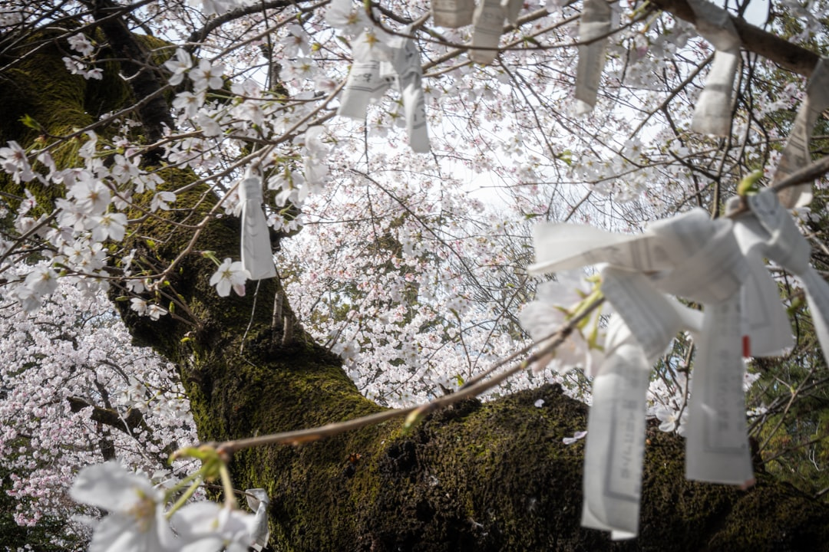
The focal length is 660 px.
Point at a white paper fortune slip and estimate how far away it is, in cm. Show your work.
Pixel: (646, 336)
Opposite edges: (634, 534), (664, 221)
Size in pixels = √((664 − 634)² + (534 − 221)²) = 314 px
Real size ≈ 10.9 cm
Depth = focal length × real size ÷ size in pixels = 660 × 10.9 ÷ 314 = 22.9 cm
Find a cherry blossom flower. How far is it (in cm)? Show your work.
Pixel: (557, 315)
Opposite edges: (546, 282), (588, 374)
Size in pixels = √((588 − 546)² + (374 − 282)²) = 101 px
Real size ≈ 3.8 cm
Depth = focal length × real size ÷ size in pixels = 660 × 3.8 ÷ 101 = 24.8 cm
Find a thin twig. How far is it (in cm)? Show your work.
Pixel: (397, 414)
Opposite edges: (219, 450), (600, 301)
Size in pixels = √((600 − 219)² + (450 − 301)²) = 409 px
Real size ≈ 13.4 cm
Depth = focal length × real size ÷ size in pixels = 660 × 13.4 ÷ 409 = 21.6 cm
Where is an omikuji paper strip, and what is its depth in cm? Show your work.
Pixel: (255, 230)
Opposite edges: (248, 169), (260, 279)
Size in pixels = √((260 − 248)² + (279 − 169)²) = 111 px
Real size ≈ 8.3 cm
Depth = focal length × real size ÷ size in pixels = 660 × 8.3 ÷ 111 = 49.4 cm
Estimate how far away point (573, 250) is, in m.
0.231
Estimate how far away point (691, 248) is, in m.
0.223
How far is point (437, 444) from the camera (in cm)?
48.9
